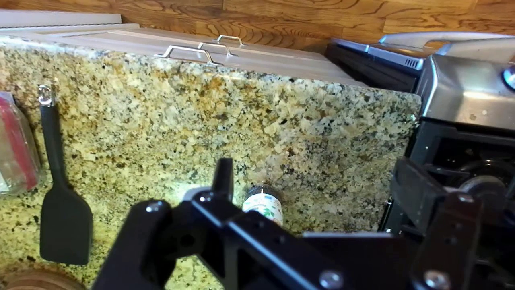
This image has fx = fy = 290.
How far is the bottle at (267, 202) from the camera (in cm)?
49.3
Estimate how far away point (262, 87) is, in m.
0.445
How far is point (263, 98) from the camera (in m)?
0.452
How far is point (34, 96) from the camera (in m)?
0.466
